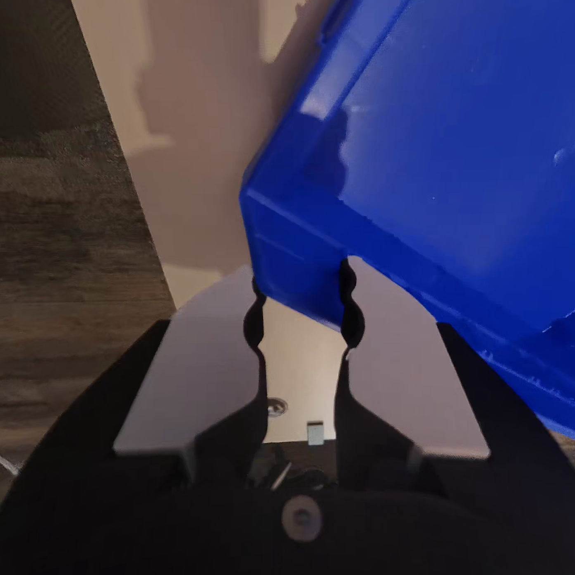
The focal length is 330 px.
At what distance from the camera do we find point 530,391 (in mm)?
185

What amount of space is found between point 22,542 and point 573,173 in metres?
0.265

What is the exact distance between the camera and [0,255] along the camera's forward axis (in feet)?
3.610

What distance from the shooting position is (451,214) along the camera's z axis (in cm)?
20.1

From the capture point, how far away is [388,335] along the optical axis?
8.8 centimetres

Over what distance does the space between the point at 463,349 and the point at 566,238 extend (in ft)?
0.641

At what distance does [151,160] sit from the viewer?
7.56 inches

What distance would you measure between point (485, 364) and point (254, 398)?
5.5 cm

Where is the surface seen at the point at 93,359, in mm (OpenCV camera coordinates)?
(-799, 300, 1431)

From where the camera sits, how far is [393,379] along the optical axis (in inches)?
2.96

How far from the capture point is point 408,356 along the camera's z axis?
3.20 inches

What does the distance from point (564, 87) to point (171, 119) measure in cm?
19.9

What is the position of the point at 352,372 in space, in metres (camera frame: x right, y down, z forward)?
(0.016, 0.020, 0.077)

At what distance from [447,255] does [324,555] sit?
21.0cm

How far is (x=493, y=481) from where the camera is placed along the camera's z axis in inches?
2.21

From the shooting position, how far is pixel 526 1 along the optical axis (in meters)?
0.139

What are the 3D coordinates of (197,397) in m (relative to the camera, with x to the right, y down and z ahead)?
(-0.019, 0.024, 0.072)
